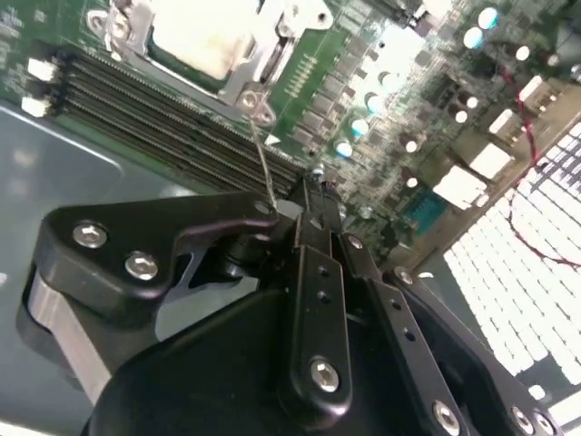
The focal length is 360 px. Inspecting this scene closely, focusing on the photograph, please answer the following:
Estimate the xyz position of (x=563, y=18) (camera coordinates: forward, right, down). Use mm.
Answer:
(167, 128, -92)

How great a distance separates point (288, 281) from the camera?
0.300 ft

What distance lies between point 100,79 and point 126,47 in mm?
24

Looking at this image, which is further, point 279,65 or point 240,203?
point 279,65

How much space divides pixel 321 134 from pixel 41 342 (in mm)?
159

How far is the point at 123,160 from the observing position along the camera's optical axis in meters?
0.209

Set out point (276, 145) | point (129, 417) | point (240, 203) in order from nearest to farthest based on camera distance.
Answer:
point (129, 417) → point (240, 203) → point (276, 145)

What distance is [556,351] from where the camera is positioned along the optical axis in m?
0.124

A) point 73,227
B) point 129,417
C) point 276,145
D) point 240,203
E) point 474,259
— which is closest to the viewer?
point 129,417

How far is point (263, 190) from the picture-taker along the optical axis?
0.219 m

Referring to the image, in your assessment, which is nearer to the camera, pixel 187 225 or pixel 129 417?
pixel 129 417

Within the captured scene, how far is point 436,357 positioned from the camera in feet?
0.324

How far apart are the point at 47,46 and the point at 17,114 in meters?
0.048

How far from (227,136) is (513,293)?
0.518 feet

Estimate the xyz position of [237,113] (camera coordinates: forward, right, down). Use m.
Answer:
(0.193, -0.028, -0.055)

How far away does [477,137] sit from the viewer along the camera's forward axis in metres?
0.183

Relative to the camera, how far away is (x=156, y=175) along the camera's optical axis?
0.215 meters

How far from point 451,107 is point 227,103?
0.382ft

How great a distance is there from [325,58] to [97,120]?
12.8 centimetres

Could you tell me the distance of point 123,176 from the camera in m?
0.203

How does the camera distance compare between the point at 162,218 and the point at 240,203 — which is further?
the point at 240,203

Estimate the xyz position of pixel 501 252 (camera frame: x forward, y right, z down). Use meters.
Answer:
(0.163, 0.097, 0.016)

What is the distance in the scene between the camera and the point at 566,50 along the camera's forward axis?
0.169 m
